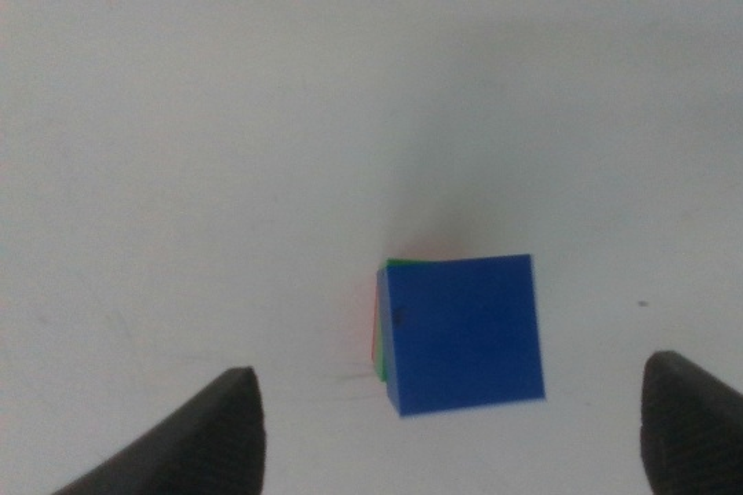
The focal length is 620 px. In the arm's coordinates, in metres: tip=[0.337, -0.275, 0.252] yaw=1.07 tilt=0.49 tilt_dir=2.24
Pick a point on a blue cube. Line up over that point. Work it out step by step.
Blue cube: at (464, 334)
Going straight down, the gripper lands at: (397, 363)
Error right in the image ≈ 0.024 m
Error up in the image ≈ 0.008 m
Image right, in the arm's axes = (cos(yaw), sin(yaw)) = (cos(1.07), sin(1.07)) = (0.480, 0.877)
Image up, in the arm's axes = (-sin(yaw), cos(yaw)) = (-0.877, 0.480)
Move = error right × image right + error up × image up = 0.024 × (0.480, 0.877) + 0.008 × (-0.877, 0.480) = (0.005, 0.025) m
Goal = tip + move = (0.337, -0.275) + (0.005, 0.025) = (0.342, -0.250) m
Distance to move = √(0.005² + 0.025²) = 0.025 m
Already lined up (within 0.02 m)? 0.025 ≥ 0.02, so no
